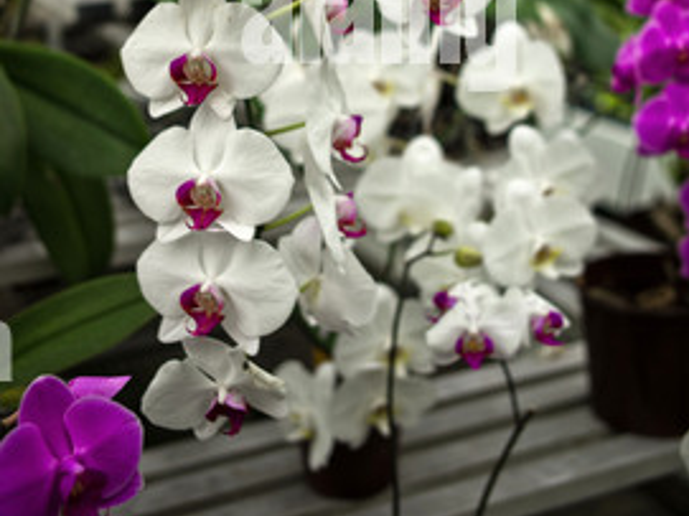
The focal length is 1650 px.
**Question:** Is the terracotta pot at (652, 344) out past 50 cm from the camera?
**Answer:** yes

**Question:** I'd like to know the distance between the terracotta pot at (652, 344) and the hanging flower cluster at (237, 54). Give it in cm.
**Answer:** 49 cm

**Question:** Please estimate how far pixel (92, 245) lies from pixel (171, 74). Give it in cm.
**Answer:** 39 cm

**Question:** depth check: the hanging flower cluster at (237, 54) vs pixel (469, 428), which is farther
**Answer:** pixel (469, 428)

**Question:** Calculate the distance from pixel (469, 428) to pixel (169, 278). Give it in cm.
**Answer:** 43 cm

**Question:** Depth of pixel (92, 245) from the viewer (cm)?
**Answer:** 121 cm

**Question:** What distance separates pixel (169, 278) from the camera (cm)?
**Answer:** 87 cm

